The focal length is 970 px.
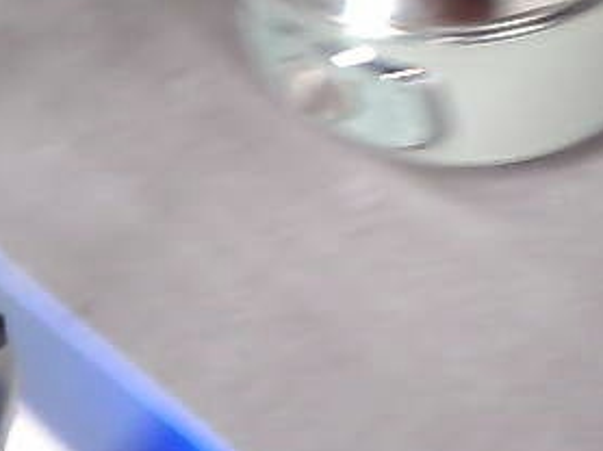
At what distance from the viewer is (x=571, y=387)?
1.566 feet

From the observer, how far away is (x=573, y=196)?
0.52 meters

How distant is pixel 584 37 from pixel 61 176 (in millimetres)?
316

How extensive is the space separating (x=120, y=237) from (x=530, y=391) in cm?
24.0

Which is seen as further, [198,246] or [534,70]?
[198,246]

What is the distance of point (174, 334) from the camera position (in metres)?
0.53

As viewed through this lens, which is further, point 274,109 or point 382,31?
point 274,109

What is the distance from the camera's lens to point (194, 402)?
51.0cm

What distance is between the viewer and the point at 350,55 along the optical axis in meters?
0.44

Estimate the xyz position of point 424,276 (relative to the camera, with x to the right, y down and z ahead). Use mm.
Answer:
(65, 27, 516)

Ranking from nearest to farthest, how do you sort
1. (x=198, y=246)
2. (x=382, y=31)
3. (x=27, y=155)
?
(x=382, y=31) < (x=198, y=246) < (x=27, y=155)

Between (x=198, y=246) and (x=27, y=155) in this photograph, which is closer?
(x=198, y=246)

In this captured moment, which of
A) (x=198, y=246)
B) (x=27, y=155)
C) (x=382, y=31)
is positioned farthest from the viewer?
(x=27, y=155)

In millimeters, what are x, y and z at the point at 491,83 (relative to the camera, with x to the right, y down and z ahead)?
(86, -64, 438)

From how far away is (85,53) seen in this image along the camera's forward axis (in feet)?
2.04

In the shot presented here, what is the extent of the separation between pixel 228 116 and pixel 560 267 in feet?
0.69

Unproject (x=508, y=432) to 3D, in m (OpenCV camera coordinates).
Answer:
(0.099, 0.098, 0.474)

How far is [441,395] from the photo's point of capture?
1.599 ft

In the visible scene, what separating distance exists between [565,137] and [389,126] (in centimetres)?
9.2

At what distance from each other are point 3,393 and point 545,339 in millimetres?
398

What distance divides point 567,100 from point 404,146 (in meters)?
0.08

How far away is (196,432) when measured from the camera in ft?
1.65

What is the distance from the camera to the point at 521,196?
0.52 metres
